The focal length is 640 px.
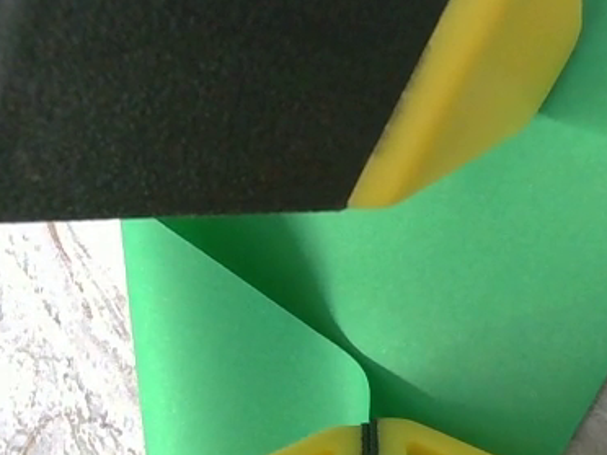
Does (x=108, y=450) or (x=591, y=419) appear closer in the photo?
(x=591, y=419)

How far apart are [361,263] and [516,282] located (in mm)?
26

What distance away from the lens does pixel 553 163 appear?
3.36 inches

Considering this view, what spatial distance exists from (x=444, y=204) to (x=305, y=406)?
4.1 cm

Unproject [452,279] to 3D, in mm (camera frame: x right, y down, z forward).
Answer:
(22, 8, 94)

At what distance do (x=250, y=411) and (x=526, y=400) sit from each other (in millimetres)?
48

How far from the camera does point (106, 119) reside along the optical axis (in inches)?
2.00

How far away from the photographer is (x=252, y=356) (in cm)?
11.3

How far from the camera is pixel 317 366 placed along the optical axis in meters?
0.106

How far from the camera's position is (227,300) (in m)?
0.118

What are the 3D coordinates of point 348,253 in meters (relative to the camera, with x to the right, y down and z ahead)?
(0.007, 0.004, 0.105)

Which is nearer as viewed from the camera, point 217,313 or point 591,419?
point 591,419

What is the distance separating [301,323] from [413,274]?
0.074 ft

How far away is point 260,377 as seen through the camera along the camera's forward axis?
112mm

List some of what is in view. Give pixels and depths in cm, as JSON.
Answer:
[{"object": "sheet", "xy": [524, 266], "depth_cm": 8.7}]

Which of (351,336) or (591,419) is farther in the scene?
(351,336)

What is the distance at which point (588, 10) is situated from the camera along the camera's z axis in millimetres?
84

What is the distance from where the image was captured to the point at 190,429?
0.119 m
